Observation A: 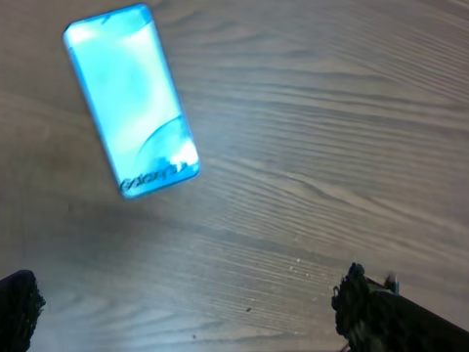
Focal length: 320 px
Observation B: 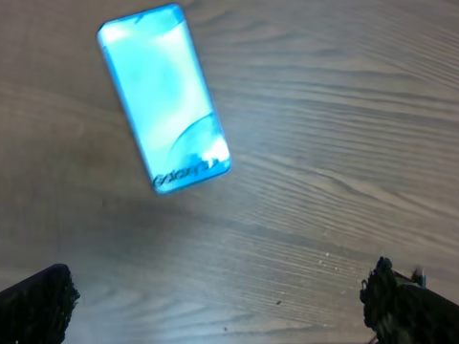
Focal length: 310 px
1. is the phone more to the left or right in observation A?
Left.
